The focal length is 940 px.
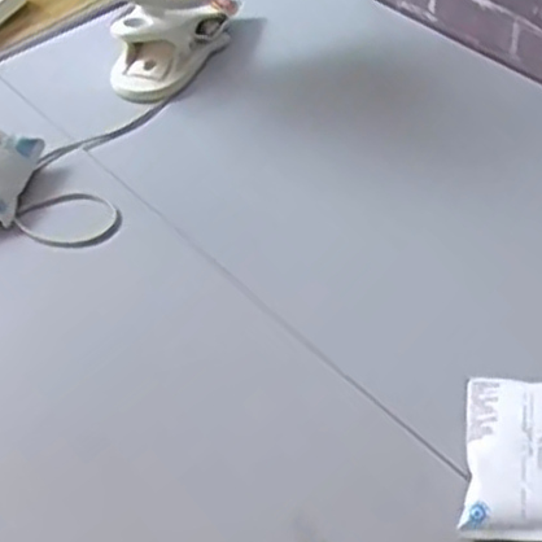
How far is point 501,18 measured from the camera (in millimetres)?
949

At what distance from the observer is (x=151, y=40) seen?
95.7 centimetres

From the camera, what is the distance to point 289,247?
3.572 ft

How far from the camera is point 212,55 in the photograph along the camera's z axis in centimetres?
99.5

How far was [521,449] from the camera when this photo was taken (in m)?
0.637

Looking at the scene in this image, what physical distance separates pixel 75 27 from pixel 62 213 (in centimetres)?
31.6

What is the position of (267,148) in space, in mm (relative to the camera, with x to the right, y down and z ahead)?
(-4, -134, 1027)

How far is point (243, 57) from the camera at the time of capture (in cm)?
97.9

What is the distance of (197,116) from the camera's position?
98.1cm

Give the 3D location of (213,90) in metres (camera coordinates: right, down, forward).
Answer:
(-0.060, -0.189, 0.978)

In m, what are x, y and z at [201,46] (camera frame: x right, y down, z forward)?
(-0.074, -0.238, 0.988)

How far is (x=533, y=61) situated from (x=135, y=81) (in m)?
0.414

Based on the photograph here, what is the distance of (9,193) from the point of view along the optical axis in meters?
0.851

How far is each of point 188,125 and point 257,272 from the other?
0.201 meters

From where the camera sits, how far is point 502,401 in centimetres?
67.2
